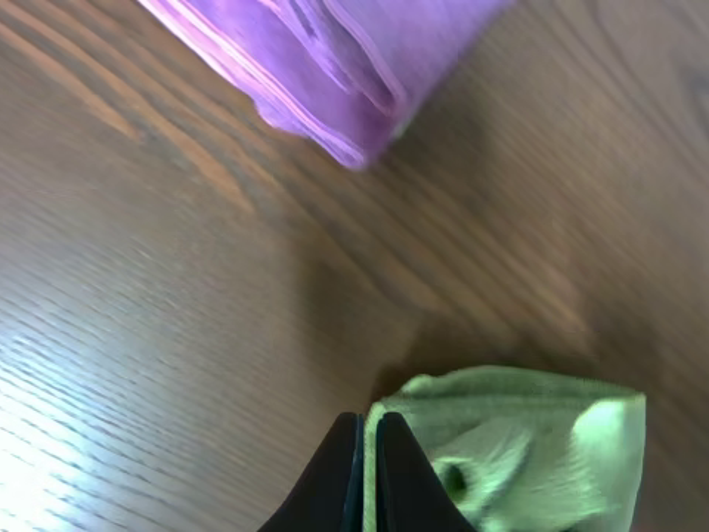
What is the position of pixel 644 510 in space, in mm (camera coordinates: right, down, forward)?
(187, 158, 301)

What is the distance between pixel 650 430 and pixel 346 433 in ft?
1.00

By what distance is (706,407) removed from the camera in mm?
321

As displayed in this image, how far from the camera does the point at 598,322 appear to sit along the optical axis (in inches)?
11.61

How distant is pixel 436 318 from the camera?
0.26 meters

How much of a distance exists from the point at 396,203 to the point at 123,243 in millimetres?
133

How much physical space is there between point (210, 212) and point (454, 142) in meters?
0.14

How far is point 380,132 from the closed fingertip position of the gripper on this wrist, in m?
0.14

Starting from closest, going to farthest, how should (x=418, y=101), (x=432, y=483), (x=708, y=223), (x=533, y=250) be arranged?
(x=432, y=483) → (x=418, y=101) → (x=533, y=250) → (x=708, y=223)

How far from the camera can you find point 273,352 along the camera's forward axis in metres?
0.23

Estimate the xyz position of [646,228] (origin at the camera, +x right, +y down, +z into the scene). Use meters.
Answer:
(0.193, -0.025, 0.310)

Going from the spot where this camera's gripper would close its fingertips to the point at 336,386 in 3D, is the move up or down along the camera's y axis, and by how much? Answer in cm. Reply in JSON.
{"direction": "down", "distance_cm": 2.6}

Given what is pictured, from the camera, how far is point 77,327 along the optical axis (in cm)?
20.6

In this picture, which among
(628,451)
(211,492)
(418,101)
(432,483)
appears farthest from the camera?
(628,451)

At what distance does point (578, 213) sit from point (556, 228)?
0.02m

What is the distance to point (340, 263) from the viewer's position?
0.24m

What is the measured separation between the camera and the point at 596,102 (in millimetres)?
301

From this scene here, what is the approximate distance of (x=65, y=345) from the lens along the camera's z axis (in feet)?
0.67

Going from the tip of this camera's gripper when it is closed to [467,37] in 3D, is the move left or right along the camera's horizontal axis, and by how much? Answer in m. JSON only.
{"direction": "right", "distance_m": 0.044}

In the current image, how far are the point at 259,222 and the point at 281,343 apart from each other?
0.195ft

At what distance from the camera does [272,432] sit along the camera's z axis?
0.23m

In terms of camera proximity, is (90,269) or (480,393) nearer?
(90,269)

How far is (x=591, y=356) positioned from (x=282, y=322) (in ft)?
0.63

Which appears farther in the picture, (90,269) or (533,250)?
(533,250)

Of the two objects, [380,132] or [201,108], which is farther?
[201,108]

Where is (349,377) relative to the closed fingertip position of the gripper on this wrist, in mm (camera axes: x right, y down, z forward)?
(-4, 22, 148)

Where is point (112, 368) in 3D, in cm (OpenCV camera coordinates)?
(-10.5, 4.5, 21.0)
